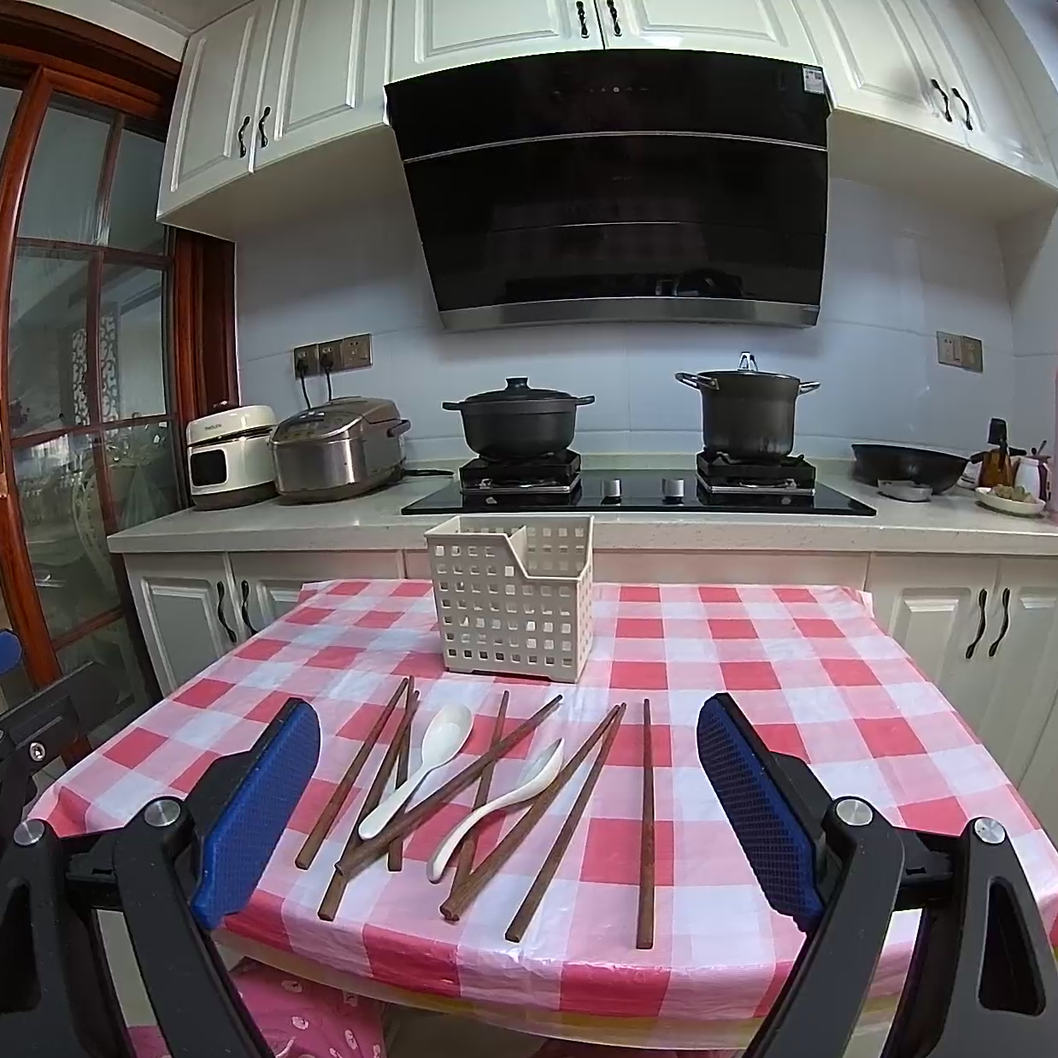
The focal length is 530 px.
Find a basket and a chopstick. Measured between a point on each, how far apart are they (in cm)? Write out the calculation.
Basket: at (513, 580), depth ~ 48.2 cm
Chopstick: at (314, 843), depth ~ 30.1 cm
Difference across the image ~ 21.8 cm
Depth difference = 48.2 - 30.1 = 18.1 cm
Distance = sqrt(difference across the image**2 + depth difference**2) = sqrt(21.8**2 + 18.1**2) = 28.3 cm
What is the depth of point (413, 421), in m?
1.371
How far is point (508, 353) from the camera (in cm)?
126.6
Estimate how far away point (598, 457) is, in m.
1.285
